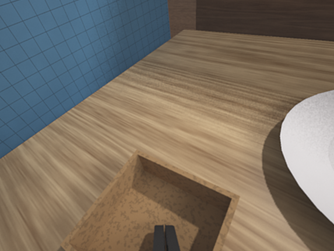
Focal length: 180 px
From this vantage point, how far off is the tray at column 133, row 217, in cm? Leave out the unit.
15.6
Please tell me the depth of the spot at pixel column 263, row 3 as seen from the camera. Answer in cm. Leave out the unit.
42.0
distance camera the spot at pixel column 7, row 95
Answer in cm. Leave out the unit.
25.5
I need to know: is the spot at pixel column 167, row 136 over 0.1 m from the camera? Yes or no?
Yes.
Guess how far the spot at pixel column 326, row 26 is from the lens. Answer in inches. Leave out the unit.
15.3
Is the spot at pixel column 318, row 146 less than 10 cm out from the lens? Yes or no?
No.
